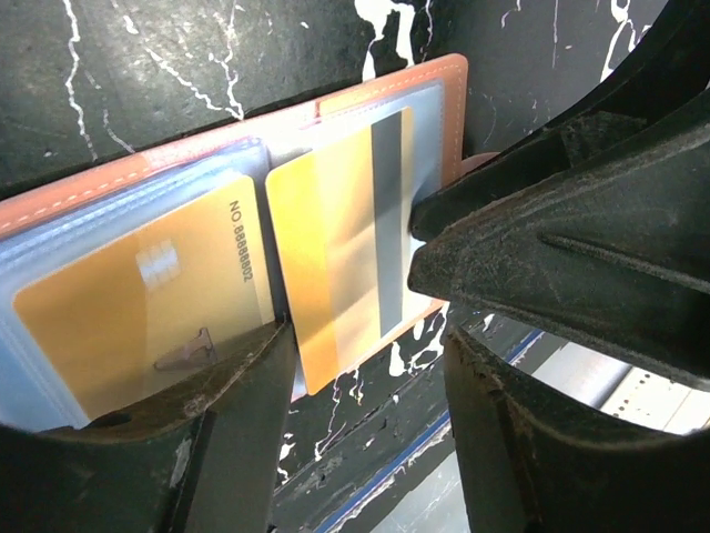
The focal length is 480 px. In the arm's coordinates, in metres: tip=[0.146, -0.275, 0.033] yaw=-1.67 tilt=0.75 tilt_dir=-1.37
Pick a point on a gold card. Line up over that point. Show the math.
Gold card: pixel (127, 315)
Going straight down, the gripper lands at: (337, 306)
Error right in the picture ≈ -0.058 m
Error up in the picture ≈ 0.035 m
Picture right, in the arm's axes = (cos(yaw), sin(yaw)) = (cos(-1.67), sin(-1.67)) = (-0.099, -0.995)
Picture up, in the arm's axes = (-sin(yaw), cos(yaw)) = (0.995, -0.099)
Move = error right · picture right + error up · picture up = -0.058 · (-0.099, -0.995) + 0.035 · (0.995, -0.099) = (0.041, 0.054) m
New position = tip + move = (0.146, -0.275) + (0.041, 0.054) = (0.187, -0.221) m
Length of the move = √(0.041² + 0.054²) = 0.068 m
Lined up already (within 0.02 m)? 0.068 ≥ 0.02, so no
